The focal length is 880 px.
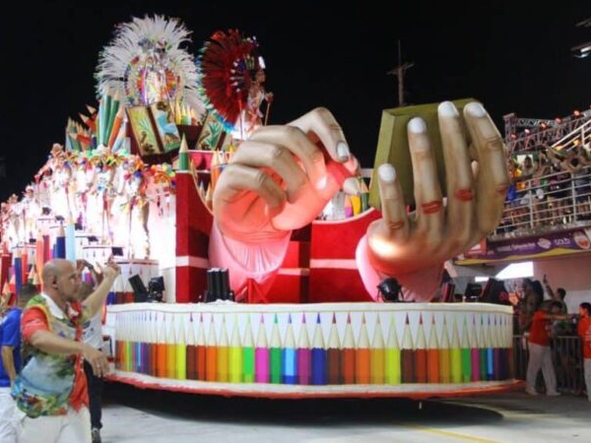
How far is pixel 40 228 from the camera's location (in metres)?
19.3

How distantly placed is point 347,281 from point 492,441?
450 centimetres

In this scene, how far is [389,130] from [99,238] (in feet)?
23.8

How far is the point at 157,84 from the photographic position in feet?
63.4

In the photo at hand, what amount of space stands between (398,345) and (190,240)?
422 cm

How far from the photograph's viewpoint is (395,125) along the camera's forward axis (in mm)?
11384

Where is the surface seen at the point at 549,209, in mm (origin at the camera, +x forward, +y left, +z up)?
(19774, -5712, 277)

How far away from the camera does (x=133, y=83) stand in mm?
19523

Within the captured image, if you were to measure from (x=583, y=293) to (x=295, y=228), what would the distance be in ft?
36.5

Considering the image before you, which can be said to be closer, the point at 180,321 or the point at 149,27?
the point at 180,321

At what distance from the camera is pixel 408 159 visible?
37.9ft

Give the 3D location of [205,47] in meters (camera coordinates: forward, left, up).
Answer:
(14.86, 1.53, 2.95)

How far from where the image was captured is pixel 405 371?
11.1 meters

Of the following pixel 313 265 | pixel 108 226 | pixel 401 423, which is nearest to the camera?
pixel 401 423

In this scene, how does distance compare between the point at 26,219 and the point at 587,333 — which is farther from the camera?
the point at 26,219

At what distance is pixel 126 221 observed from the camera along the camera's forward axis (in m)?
16.4

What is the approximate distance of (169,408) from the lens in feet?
44.9

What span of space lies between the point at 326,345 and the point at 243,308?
3.95 feet

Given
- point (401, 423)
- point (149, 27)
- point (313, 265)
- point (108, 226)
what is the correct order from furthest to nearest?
point (149, 27)
point (108, 226)
point (313, 265)
point (401, 423)

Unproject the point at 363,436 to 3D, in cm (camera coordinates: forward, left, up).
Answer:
(1025, -80, -252)

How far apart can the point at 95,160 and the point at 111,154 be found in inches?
14.6

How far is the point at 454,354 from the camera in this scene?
37.2 feet
